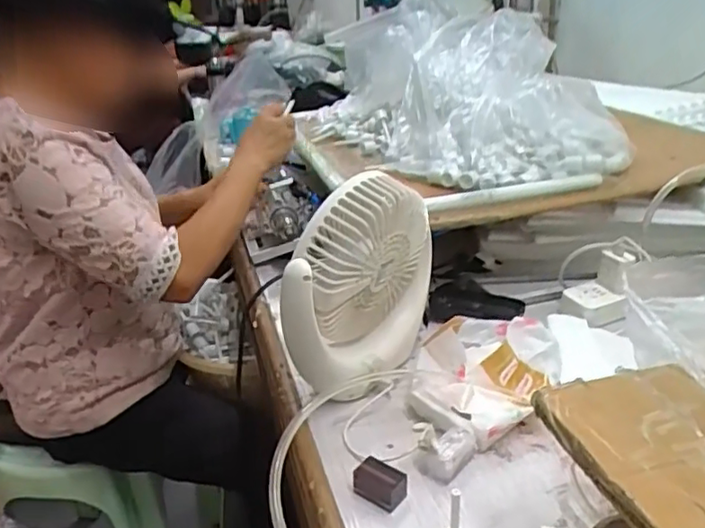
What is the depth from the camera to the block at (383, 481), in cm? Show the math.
Edges: (354, 469), (405, 498)
Physical size across the view: about 4.7 cm
Size in pixels = sqrt((405 - 354)^2 + (498 - 469)^2) = 59 px
Focal length: about 620 px
Distance = focal length * physical size / size in pixels = 620 * 4.7 / 59 = 49.4 cm
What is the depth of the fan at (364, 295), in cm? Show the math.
Edges: (356, 174), (356, 377)
Physical size across the view: about 19.7 cm
Size in pixels = 377 - 174 = 203 px
Distance = focal length * physical size / size in pixels = 620 * 19.7 / 203 = 60.2 cm
